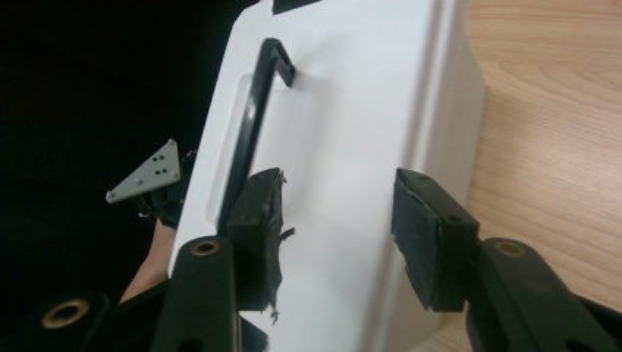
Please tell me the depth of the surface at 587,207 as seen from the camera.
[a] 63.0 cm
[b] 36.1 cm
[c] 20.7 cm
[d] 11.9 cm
c

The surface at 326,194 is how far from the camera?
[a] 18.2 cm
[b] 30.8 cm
a

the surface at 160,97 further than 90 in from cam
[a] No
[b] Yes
a

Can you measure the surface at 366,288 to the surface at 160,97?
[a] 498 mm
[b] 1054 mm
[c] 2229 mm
b

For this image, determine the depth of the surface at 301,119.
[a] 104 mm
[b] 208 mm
b

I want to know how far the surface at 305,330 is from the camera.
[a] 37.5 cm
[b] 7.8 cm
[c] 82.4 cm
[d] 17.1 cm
d

